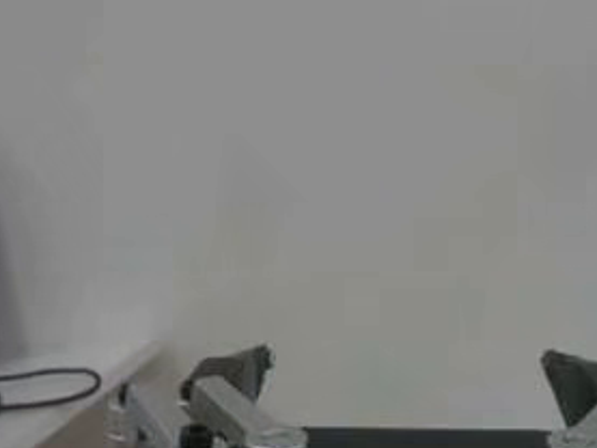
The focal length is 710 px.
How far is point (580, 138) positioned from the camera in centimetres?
61.9

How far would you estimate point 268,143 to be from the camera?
2.258ft

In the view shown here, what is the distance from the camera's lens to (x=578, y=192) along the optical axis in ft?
2.05

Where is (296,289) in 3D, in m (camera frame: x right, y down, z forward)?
(0.000, 0.063, 0.698)

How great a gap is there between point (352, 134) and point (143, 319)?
28.1cm

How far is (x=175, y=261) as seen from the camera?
28.47 inches

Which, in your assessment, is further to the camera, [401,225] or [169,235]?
[169,235]

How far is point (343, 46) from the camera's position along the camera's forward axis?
66.1 cm

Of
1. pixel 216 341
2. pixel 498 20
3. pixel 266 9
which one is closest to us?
pixel 498 20

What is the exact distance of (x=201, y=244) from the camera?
28.14 inches

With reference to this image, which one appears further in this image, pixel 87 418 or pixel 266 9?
pixel 87 418

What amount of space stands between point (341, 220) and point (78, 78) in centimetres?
29.8

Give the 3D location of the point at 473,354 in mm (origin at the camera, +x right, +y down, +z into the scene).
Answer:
(167, 123, 666)

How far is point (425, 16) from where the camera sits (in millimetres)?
640

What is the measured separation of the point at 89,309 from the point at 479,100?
0.44 m

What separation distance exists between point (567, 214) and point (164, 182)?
0.39 meters

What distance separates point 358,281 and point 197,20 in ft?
0.97

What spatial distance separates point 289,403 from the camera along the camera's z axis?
714mm

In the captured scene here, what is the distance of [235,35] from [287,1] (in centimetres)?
6.0

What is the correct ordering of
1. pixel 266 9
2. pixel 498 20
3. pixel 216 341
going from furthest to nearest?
pixel 216 341 > pixel 266 9 > pixel 498 20

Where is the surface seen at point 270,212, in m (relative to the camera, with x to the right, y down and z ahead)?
(-0.025, -0.012, 0.695)

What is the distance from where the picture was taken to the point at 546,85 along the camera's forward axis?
0.62 m
